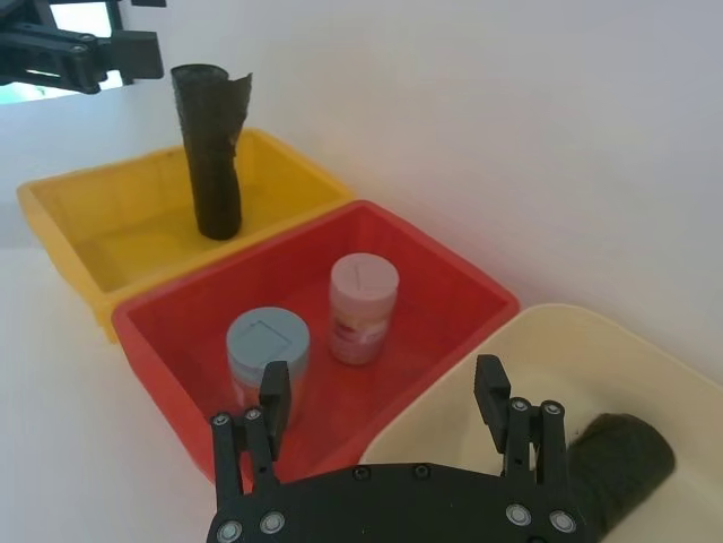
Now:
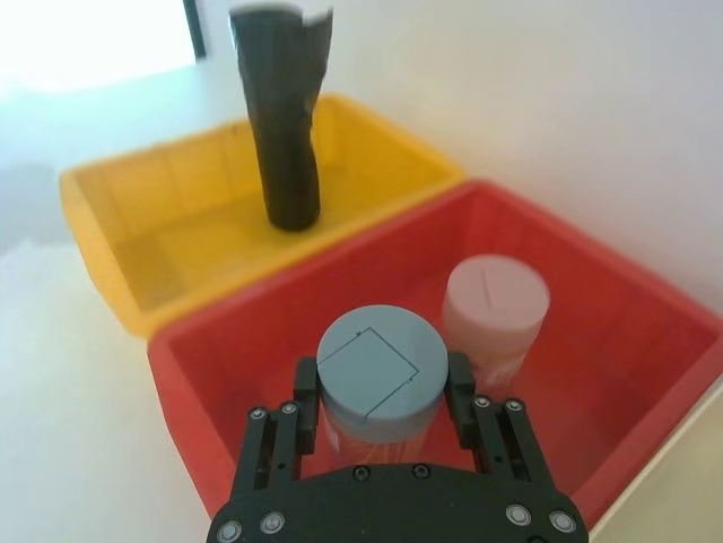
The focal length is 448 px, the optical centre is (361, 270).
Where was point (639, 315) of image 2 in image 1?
[466, 294]
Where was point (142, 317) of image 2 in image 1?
[104, 297]
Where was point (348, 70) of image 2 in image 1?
[266, 107]
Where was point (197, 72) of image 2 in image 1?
[126, 96]
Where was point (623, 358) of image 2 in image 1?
[459, 326]
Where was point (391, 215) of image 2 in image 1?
[295, 225]
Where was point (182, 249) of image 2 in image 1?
[122, 252]
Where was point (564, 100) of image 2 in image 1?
[423, 144]
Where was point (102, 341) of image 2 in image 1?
[55, 325]
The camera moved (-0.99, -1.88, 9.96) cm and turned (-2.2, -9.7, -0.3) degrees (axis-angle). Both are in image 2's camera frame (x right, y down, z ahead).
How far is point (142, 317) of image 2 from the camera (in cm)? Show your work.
Match in image 1: (104, 297)
Lens distortion: small
With the camera's turn undone = (104, 297) rotated by (2.2, 9.7, 0.3) degrees = (197, 277)
Shift in x = 197 − 142 = 55 px
Pixels from centre = 197 − 361 = -164 px
Depth = (focal length × move right − pixels from centre × move ahead) / shift = (448 × (-0.99) − (-164) × 9.96) / 55 = (-443.52 − (-1633.44)) / 55 = 1189.92 / 55 = 21.6 cm
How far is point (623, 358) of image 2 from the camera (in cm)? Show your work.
Match in image 1: (459, 326)
Lens distortion: small
With the camera's turn undone = (459, 326) rotated by (2.2, 9.7, 0.3) degrees = (541, 312)
Shift in x = 541 − 623 = -82 px
Pixels from centre = 541 − 361 = 180 px
Depth = (focal length × move right − pixels from centre × move ahead) / shift = (448 × (-0.99) − 180 × 9.96) / (-82) = (-443.52 − 1792.8) / (-82) = -2236.32 / (-82) = 27.3 cm
